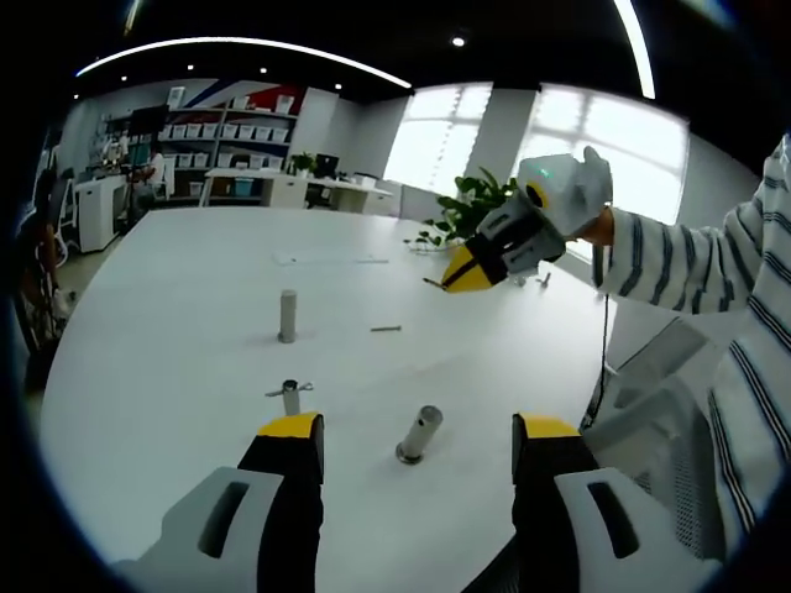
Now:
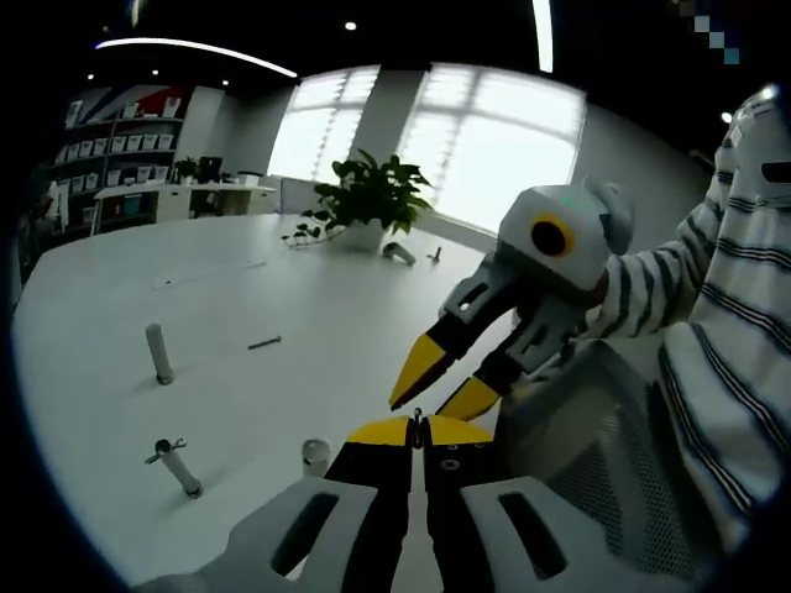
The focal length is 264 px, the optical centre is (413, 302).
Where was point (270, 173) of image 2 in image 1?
[386, 178]
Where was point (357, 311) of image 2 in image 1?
[471, 318]
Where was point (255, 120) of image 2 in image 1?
[371, 125]
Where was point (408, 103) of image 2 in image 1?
[522, 123]
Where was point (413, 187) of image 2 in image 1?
hidden
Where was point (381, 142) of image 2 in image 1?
[498, 161]
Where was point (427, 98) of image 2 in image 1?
[540, 120]
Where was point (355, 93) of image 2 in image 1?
[470, 109]
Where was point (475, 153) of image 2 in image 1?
hidden
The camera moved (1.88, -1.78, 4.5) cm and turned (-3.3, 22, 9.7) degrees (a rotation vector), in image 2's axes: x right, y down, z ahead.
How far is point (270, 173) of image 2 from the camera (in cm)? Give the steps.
Same point in image 1: (386, 178)
Lens distortion: too large to triangulate
Depth ≈ 335.5 cm
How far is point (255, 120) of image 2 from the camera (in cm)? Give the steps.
Same point in image 1: (371, 125)
Lens distortion: too large to triangulate
Depth ≈ 327.6 cm
